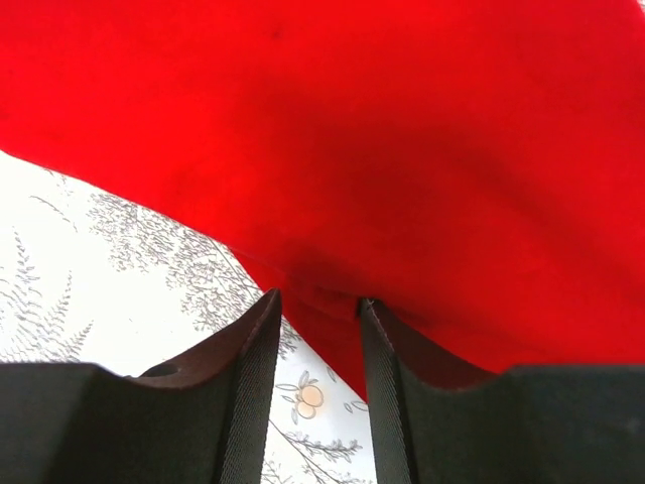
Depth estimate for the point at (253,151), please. 153 millimetres
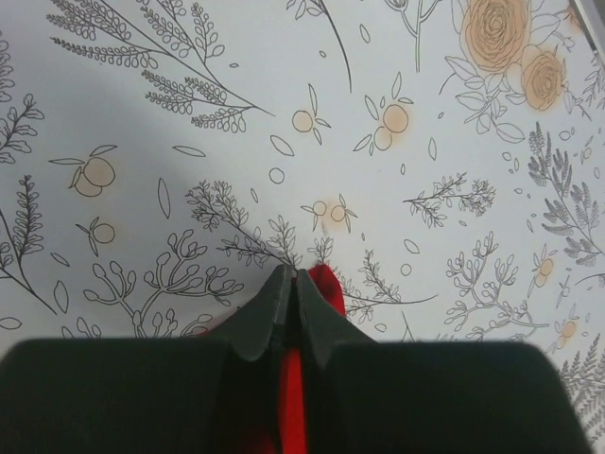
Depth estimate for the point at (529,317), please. 219 millimetres
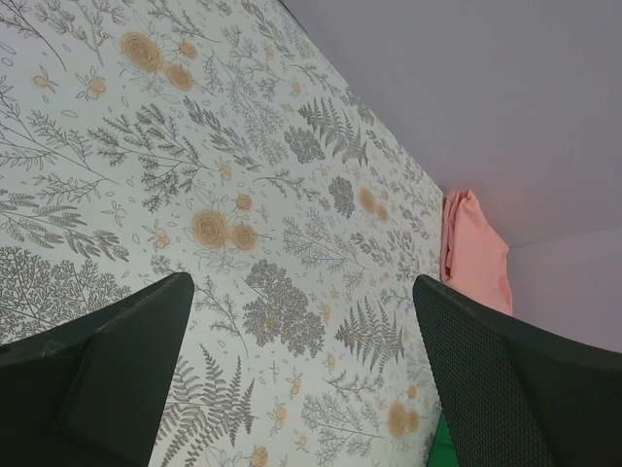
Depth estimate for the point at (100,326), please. 90 millimetres
